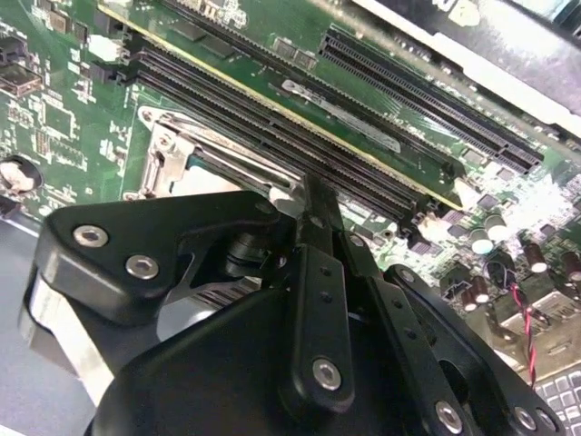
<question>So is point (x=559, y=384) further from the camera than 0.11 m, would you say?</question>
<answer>Yep.</answer>
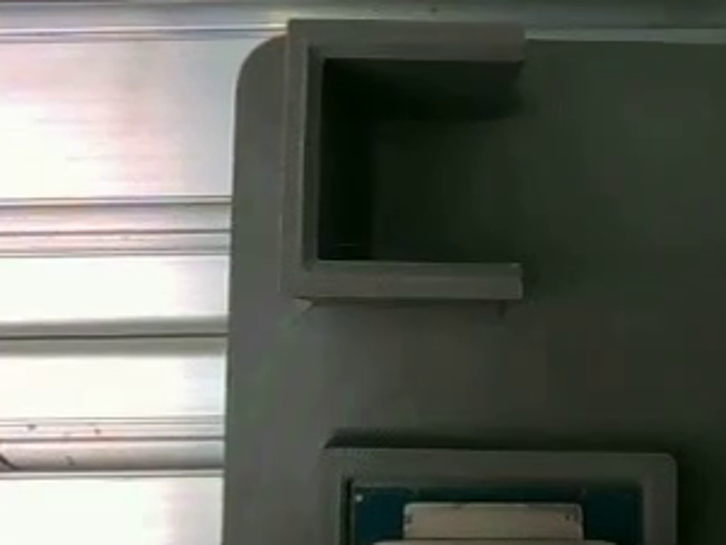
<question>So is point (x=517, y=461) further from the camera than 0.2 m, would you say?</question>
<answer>Nope.</answer>
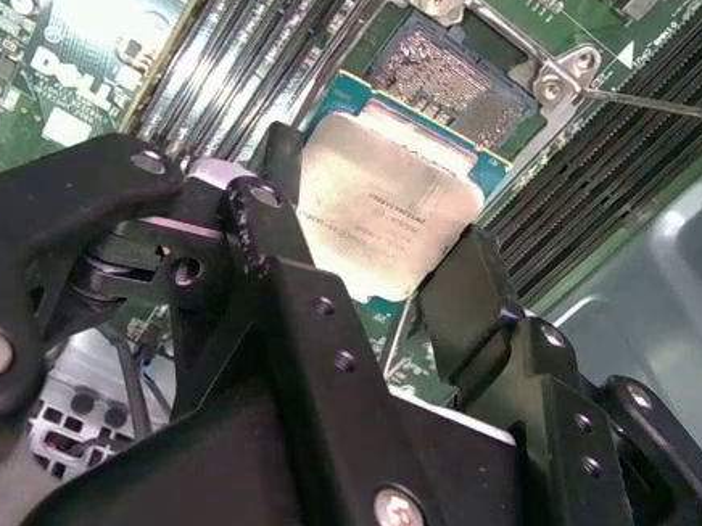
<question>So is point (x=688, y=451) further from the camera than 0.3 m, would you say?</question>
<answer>Nope.</answer>
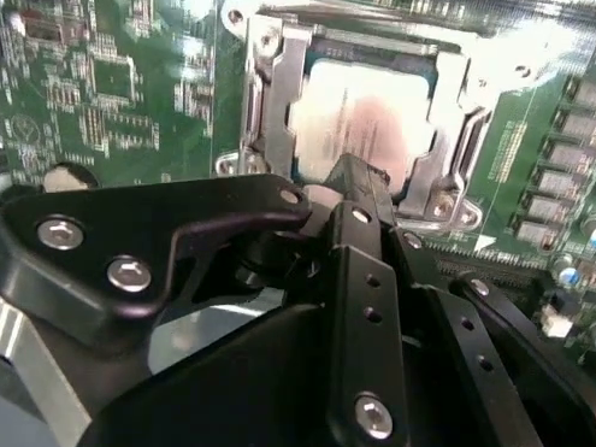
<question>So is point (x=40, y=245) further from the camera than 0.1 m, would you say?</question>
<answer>Nope.</answer>
